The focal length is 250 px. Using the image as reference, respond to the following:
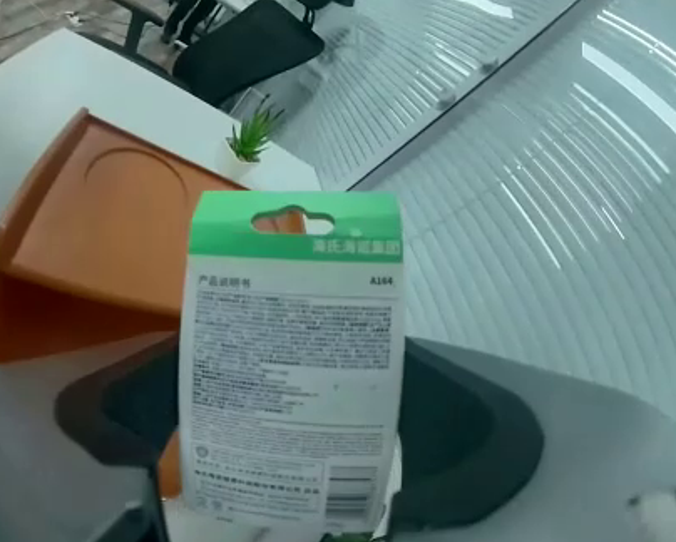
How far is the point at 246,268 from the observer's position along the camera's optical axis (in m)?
0.07

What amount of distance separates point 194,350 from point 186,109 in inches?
18.44

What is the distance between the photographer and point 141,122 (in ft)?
0.85

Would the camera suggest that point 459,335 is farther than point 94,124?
Yes

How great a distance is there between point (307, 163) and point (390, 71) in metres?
0.35

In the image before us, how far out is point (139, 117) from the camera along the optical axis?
259 mm

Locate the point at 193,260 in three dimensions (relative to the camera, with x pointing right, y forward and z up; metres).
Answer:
(-0.045, 0.071, 0.002)

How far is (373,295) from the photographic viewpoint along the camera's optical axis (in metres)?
0.07

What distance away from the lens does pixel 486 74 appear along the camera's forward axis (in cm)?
35.0

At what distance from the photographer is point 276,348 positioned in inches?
2.88

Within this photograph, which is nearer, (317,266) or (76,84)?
(317,266)

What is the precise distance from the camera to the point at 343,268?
0.245 feet

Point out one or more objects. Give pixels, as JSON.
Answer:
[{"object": "orange box", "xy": [84, 233]}]

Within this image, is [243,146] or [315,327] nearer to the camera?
[315,327]

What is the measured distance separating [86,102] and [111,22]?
8.356 ft

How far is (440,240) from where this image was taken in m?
0.41

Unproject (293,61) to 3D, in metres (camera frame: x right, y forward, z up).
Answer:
(-0.118, 0.625, 0.668)
